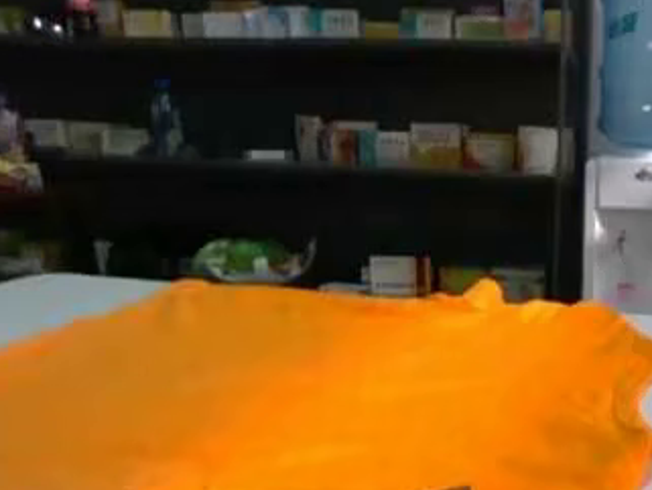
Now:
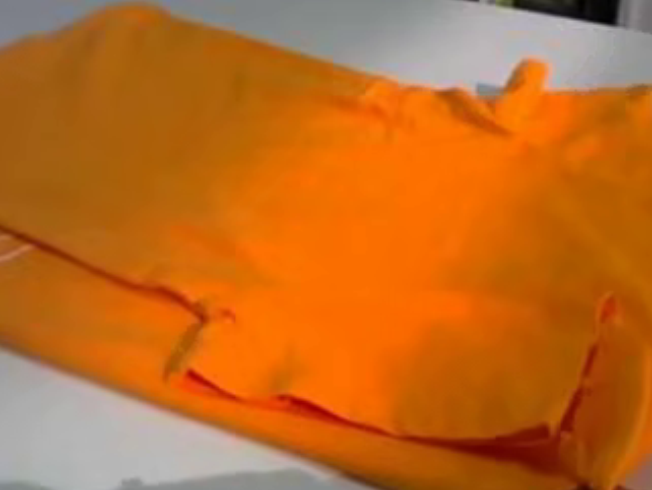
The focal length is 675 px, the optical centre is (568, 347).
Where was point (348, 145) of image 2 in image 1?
[327, 429]
